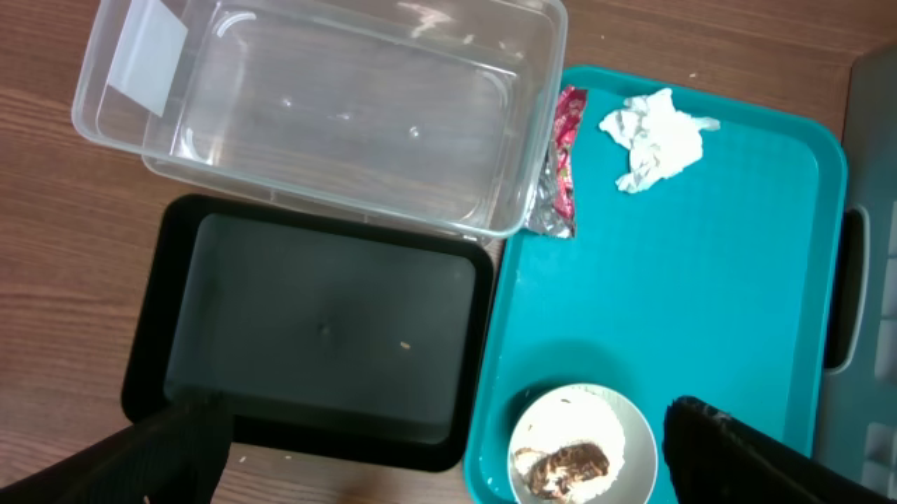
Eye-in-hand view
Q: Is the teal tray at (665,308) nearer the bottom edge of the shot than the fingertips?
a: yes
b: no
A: b
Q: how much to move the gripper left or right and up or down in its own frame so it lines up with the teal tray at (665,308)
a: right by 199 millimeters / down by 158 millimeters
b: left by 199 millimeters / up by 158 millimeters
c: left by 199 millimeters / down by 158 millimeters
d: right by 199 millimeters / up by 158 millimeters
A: a
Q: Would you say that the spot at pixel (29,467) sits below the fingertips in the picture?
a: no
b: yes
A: b
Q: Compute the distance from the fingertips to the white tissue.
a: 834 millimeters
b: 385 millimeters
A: b
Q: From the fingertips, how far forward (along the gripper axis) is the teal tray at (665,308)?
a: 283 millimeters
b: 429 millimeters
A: a
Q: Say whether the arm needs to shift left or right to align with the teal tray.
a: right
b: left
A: a
